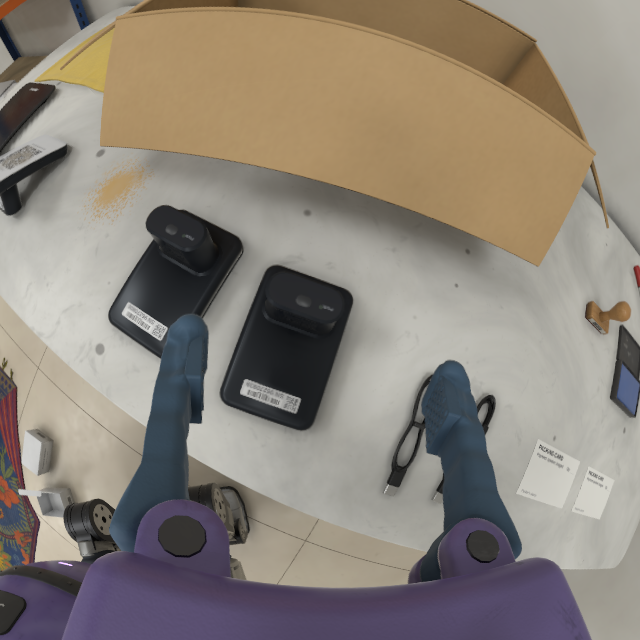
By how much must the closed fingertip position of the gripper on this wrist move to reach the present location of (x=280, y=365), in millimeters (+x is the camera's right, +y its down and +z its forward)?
(-36, 19, 130)

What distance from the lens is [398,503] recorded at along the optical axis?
0.271 m

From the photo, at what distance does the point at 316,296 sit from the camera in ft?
0.755

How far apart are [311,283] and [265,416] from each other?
0.121 metres

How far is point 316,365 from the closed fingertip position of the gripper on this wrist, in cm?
13.5

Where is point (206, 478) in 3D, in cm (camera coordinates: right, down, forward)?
(-38.5, 53.8, 89.7)

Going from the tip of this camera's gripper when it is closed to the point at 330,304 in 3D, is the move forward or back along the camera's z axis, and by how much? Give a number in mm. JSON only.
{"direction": "forward", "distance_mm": 96}

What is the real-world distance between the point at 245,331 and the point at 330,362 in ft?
0.264

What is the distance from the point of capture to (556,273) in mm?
362

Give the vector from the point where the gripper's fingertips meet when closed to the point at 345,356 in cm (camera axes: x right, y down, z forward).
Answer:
(2.3, 1.5, 15.9)

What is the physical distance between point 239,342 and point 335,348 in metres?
0.086

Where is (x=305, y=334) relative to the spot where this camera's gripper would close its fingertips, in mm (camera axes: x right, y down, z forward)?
(-14, -7, 138)

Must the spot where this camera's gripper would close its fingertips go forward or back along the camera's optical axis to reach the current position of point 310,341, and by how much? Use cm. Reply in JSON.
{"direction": "forward", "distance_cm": 13.7}

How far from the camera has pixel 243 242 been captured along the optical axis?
0.990 ft

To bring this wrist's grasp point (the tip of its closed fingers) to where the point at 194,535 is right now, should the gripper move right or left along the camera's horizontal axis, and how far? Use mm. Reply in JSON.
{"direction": "left", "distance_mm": 24}

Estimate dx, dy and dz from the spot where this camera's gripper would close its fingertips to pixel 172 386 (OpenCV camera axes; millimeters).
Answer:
(-46, 0, -50)

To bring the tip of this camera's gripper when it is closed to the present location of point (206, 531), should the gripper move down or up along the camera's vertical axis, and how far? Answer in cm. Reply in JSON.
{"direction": "down", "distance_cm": 1.9}

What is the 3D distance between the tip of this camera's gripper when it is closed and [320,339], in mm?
139

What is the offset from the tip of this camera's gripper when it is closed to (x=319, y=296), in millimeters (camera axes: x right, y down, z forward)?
(-2, -38, 96)

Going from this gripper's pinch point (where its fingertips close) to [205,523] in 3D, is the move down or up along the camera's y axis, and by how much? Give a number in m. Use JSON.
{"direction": "down", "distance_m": 0.019}
